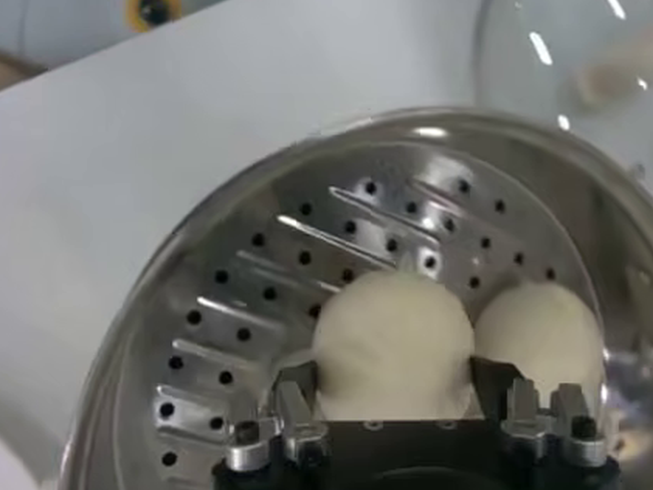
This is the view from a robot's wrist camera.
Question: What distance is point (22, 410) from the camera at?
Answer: I'd estimate 37.3cm.

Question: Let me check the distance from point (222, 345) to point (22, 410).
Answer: About 21.2cm, straight-line.

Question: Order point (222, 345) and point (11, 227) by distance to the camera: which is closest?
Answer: Point (222, 345) is closest.

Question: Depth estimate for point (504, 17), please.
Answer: Approximately 43.3cm.

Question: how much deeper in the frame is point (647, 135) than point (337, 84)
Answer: About 7.0cm further away.

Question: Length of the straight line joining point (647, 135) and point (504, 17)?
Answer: My estimate is 18.9cm.

